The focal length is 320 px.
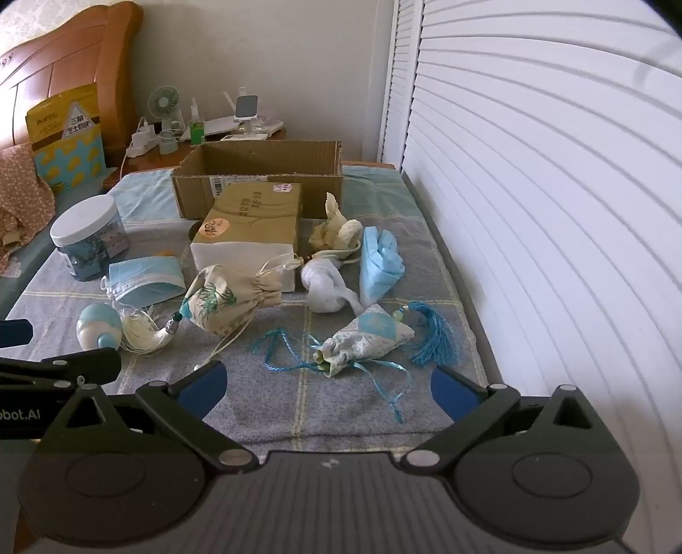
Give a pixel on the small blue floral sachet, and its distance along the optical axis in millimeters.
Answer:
[366, 339], 231 millimeters

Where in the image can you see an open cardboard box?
(259, 174)

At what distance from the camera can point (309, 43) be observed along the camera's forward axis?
794 mm

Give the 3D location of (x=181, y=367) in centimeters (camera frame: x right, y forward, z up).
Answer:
(-12.6, 23.8, -6.2)

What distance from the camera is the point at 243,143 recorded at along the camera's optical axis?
1.495 ft

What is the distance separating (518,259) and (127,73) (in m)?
1.17

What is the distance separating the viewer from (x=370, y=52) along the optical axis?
0.81 metres

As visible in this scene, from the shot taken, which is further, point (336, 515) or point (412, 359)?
point (412, 359)

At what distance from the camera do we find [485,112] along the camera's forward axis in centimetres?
26.6

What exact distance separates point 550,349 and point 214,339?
27.0cm

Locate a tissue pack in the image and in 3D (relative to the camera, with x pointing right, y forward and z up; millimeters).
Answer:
(249, 239), at (-74, 270, 47)

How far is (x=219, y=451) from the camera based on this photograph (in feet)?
0.18

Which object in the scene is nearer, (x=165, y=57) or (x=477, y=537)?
(x=477, y=537)

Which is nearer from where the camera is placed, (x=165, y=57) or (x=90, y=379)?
(x=90, y=379)

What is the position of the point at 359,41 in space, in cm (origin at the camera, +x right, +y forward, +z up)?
(8.4, 78.9, 81.5)

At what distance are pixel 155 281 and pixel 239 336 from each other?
0.10m

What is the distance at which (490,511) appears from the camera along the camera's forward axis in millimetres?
38

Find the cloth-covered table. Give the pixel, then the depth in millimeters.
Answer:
(298,409), 219 millimeters

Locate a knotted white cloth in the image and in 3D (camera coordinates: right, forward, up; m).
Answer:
[325,288], at (-0.006, 0.266, 0.004)

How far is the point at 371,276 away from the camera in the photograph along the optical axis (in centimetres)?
27.2

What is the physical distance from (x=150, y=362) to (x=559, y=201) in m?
0.35

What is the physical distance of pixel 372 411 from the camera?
218mm
